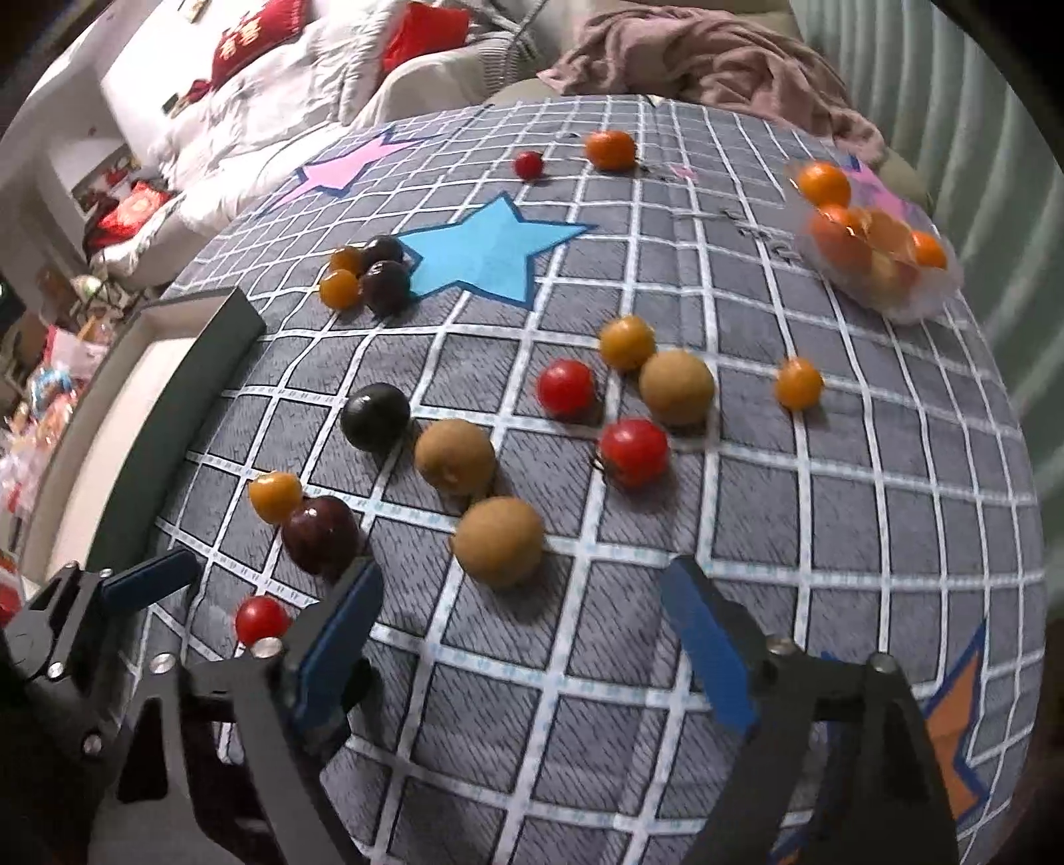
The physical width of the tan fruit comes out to 1.0 inches.
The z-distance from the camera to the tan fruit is 4.4 inches.
